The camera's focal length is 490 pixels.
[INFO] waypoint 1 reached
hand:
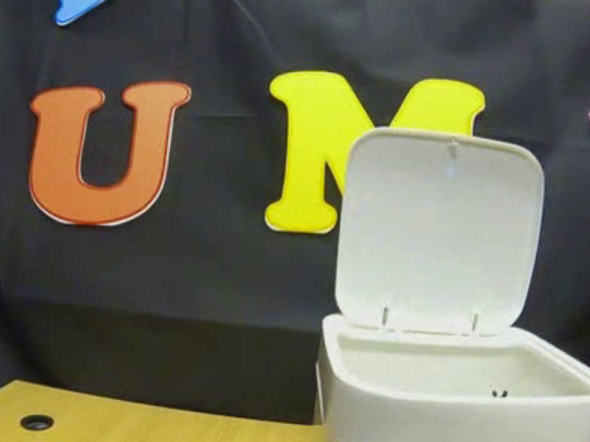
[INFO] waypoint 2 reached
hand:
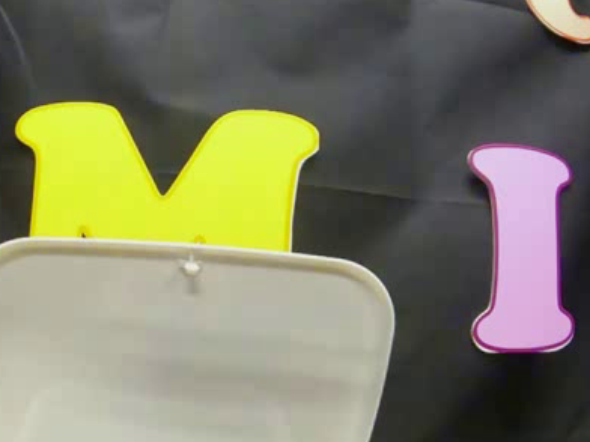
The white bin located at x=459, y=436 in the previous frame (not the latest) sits 210 mm from the camera.
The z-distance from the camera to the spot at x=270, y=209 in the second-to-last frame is 730 mm.
